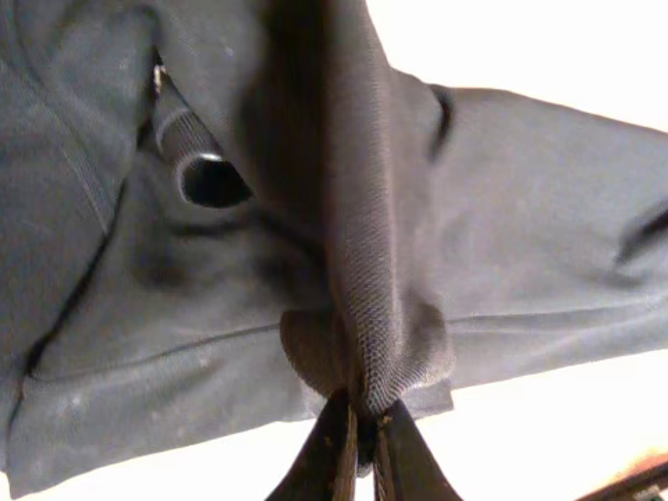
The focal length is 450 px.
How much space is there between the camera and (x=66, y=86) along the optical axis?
0.151 metres

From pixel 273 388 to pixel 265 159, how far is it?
11.9cm

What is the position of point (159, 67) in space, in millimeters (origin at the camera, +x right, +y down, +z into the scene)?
(-60, -64, 162)

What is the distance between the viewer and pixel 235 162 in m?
0.169

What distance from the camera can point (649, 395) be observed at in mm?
434

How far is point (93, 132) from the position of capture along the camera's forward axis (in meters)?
0.162

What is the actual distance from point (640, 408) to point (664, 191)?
26.9 centimetres

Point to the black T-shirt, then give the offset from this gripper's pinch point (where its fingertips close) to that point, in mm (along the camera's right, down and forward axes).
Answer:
(549, 237), offset (121, -42, 163)

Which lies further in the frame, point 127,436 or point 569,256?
point 569,256

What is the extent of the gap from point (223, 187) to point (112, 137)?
41 mm

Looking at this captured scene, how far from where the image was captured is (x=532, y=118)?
0.226 metres

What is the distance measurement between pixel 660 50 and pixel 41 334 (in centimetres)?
33.8

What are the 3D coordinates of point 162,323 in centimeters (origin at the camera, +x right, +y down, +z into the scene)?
(-6.9, 2.9, 18.7)

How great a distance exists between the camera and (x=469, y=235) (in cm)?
23.1

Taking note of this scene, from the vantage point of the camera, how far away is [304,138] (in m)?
0.177

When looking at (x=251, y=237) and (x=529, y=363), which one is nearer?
(x=251, y=237)

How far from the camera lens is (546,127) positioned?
0.231 meters

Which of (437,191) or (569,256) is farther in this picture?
(569,256)
